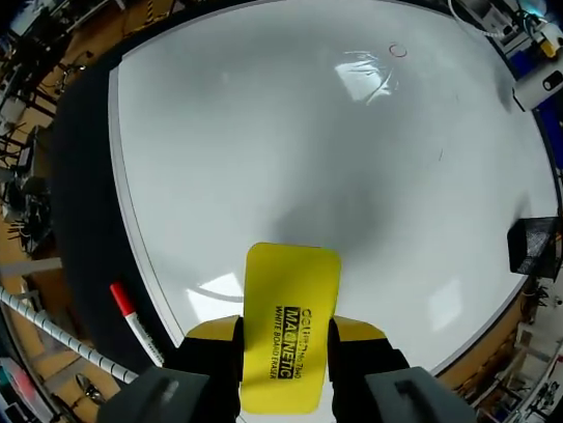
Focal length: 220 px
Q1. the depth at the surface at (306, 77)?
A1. 0.199 m

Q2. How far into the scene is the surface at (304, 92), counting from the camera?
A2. 0.197 m

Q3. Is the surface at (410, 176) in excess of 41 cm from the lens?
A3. no

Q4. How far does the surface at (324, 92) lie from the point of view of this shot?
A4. 0.198 m

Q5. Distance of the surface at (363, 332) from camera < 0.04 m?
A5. no

